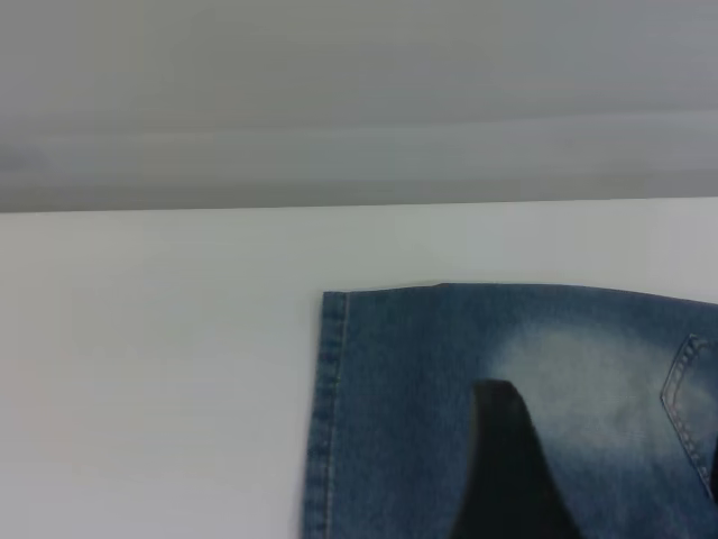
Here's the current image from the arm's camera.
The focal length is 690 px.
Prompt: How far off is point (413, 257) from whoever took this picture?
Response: Roughly 529 millimeters from the viewpoint.

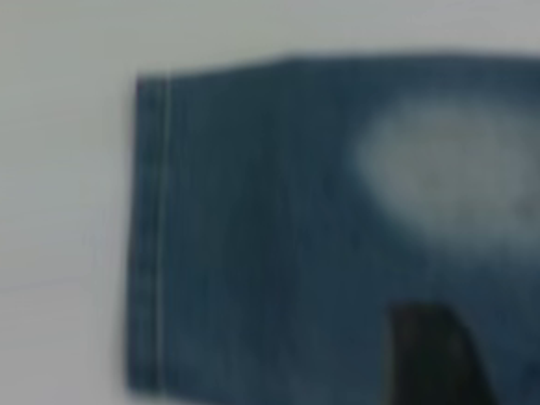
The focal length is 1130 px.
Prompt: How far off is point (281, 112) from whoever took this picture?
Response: Roughly 627 millimeters from the viewpoint.

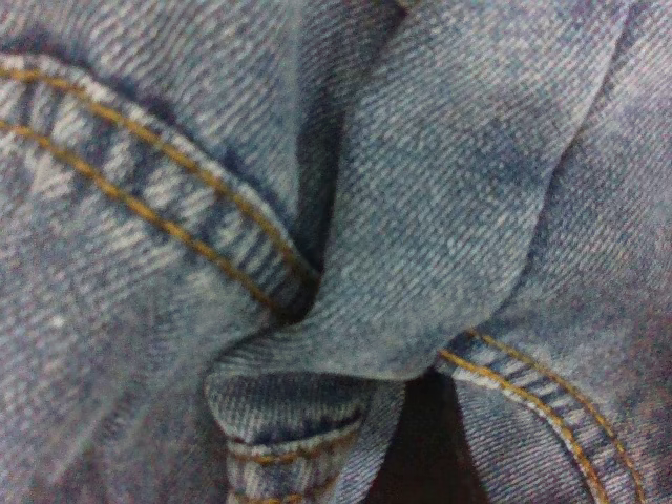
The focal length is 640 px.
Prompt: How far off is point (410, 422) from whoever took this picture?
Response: Roughly 99 millimeters from the viewpoint.

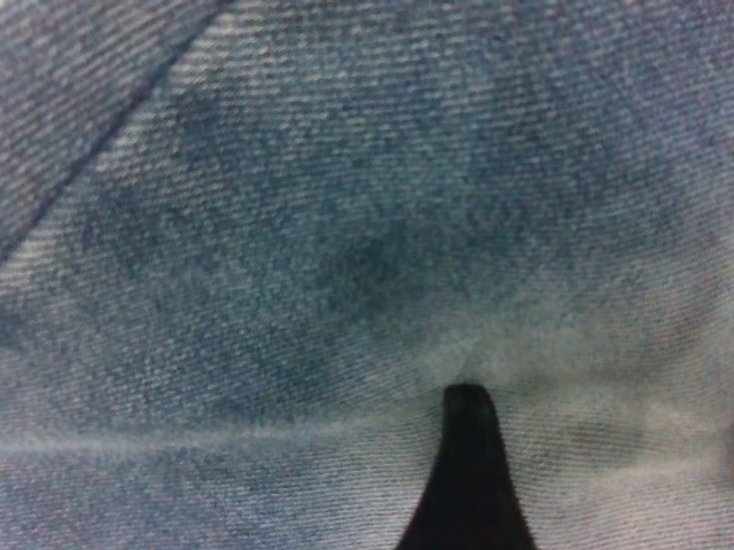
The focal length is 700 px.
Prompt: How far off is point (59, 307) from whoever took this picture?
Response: Roughly 107 millimeters from the viewpoint.

